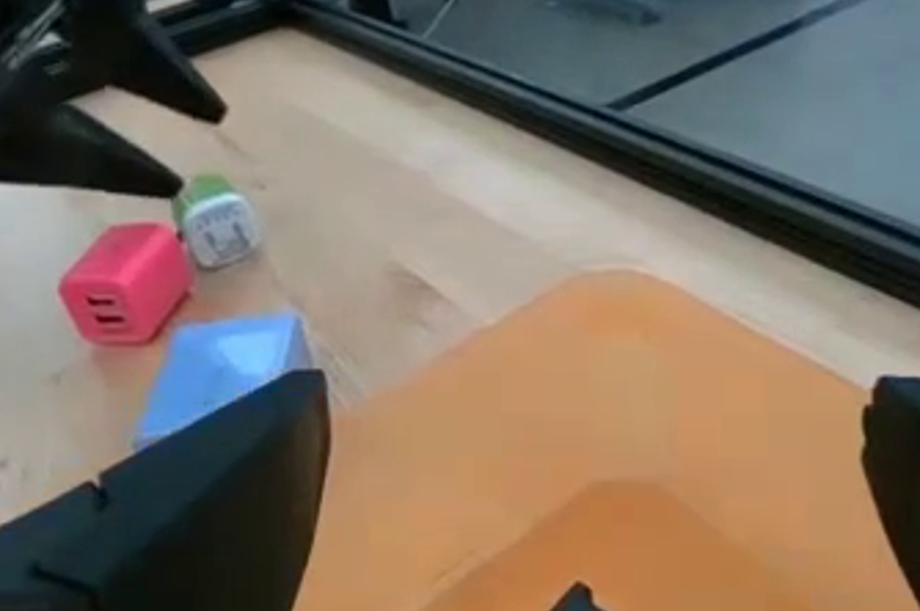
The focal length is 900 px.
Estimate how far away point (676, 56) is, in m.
2.695
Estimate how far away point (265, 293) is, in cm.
37.2
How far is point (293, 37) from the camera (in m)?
0.644
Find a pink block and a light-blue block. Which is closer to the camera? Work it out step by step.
Pink block: pixel (125, 284), depth ≈ 33.7 cm
Light-blue block: pixel (230, 356), depth ≈ 29.4 cm
Depths: 29.4 < 33.7
Answer: light-blue block
